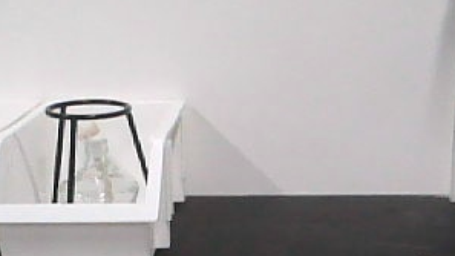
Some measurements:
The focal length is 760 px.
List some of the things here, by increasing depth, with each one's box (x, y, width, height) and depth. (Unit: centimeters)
clear plastic bottle: [75, 138, 64, 66], 74.6 cm
black ring stand: [44, 98, 105, 106], 77.3 cm

